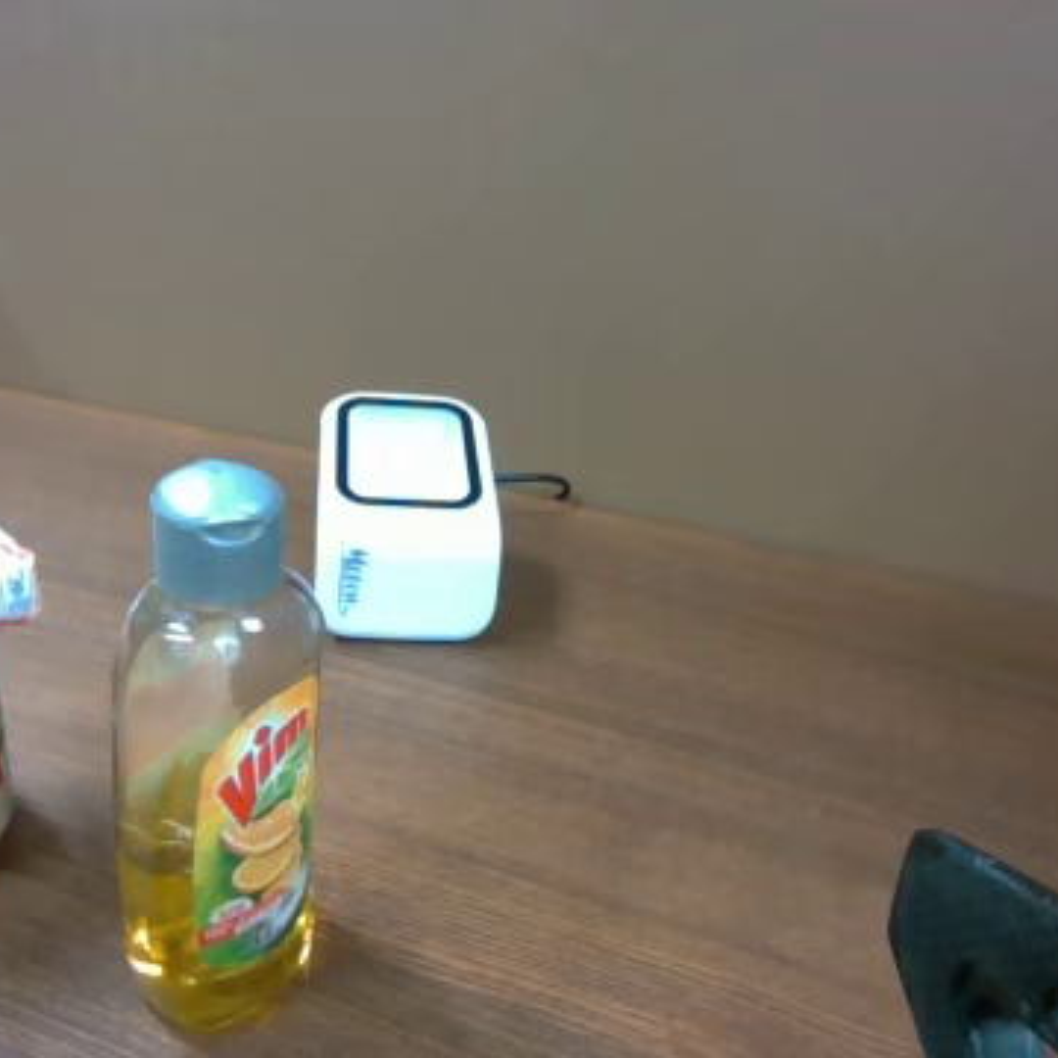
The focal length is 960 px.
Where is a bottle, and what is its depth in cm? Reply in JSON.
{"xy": [218, 656], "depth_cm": 22.9}
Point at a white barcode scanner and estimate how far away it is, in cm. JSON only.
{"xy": [407, 568], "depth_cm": 45.5}
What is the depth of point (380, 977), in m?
0.298
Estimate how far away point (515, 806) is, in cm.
37.2
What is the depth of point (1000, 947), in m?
0.077
